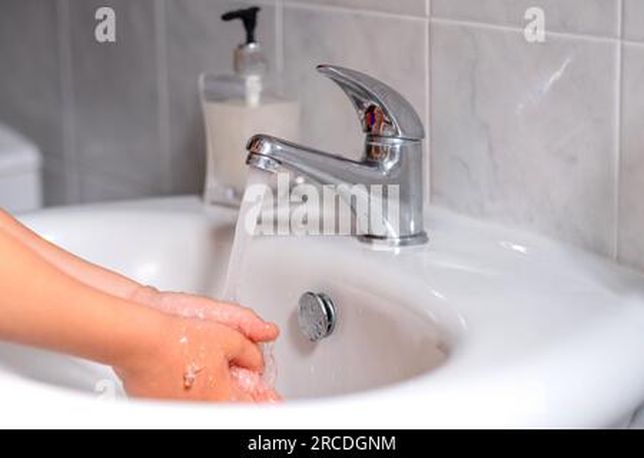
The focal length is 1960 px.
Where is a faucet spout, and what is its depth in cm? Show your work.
Position in the image: (369, 172)
Edge pixels: (319, 70), (427, 236)
Apparent span = √((427 - 319)² + (236 - 70)²) = 198 px
True span ≈ 14.0 cm
Distance = focal length × true span / apparent span = 1960 × 14.0 / 198 = 138.6 cm
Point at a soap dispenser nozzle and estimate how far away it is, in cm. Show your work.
Position in the image: (249, 55)
Edge pixels: (244, 9), (255, 105)
Apparent span = √((255 - 244)² + (105 - 9)²) = 97 px
True span ≈ 7.6 cm
Distance = focal length × true span / apparent span = 1960 × 7.6 / 97 = 153.6 cm
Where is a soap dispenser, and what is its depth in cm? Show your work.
Position in the image: (241, 113)
Edge pixels: (226, 205), (258, 7)
Apparent span = √((258 - 226)² + (205 - 7)²) = 201 px
True span ≈ 15.9 cm
Distance = focal length × true span / apparent span = 1960 × 15.9 / 201 = 155.0 cm
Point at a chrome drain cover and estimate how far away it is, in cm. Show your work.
Position in the image: (316, 315)
Edge pixels: (314, 292), (319, 339)
Apparent span = √((319 - 314)² + (339 - 292)²) = 47 px
True span ≈ 3.4 cm
Distance = focal length × true span / apparent span = 1960 × 3.4 / 47 = 141.8 cm
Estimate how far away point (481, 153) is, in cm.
141.9
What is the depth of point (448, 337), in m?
1.24
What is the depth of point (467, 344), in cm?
119.5
